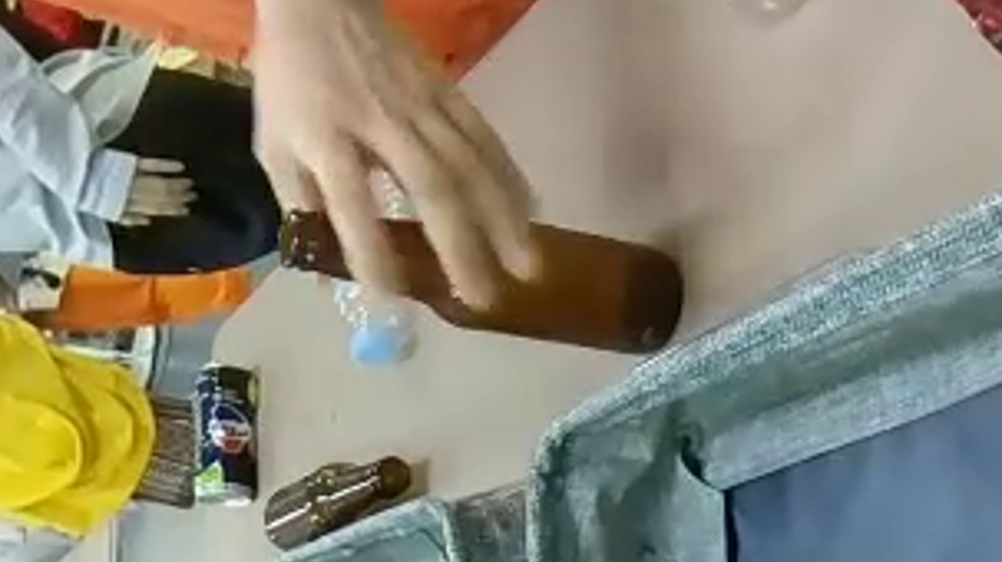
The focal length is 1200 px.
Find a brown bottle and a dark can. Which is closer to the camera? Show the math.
Brown bottle: at (603, 292), depth ≈ 54.5 cm
Dark can: at (229, 391), depth ≈ 115.7 cm
Comparison: 54.5 < 115.7
Answer: brown bottle
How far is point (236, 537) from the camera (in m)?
1.153
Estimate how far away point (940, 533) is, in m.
0.394
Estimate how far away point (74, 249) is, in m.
1.530
